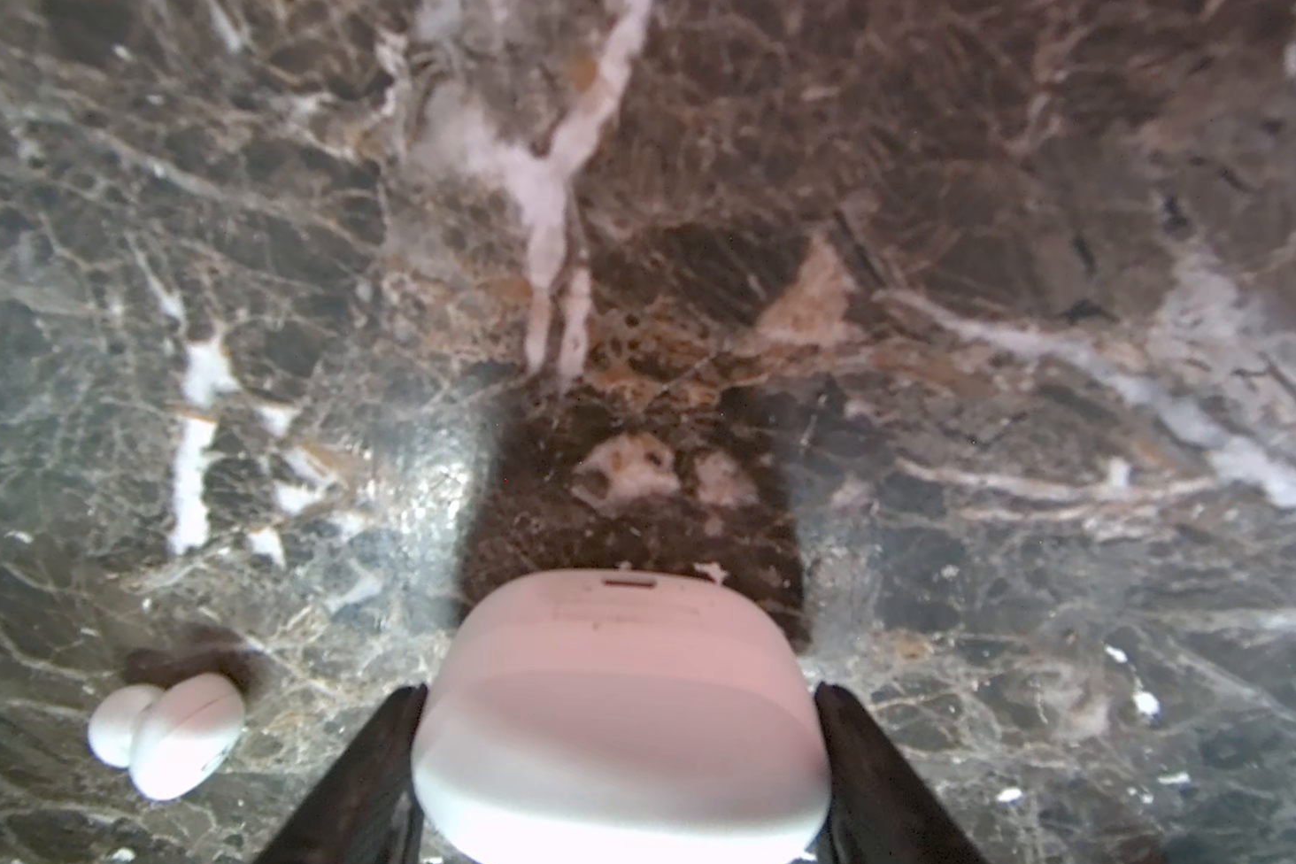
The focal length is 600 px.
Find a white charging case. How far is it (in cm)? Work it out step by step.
Location: (616, 744)
Edge pixels: (418, 730), (820, 730)
Size in the image = 820 - 418 = 402 px
Physical size ≈ 5.6 cm
Depth = focal length · physical size / size in the image = 600 · 5.6 / 402 = 8.4 cm
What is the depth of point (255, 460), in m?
0.097
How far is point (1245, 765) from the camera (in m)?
0.109
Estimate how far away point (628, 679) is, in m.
0.079
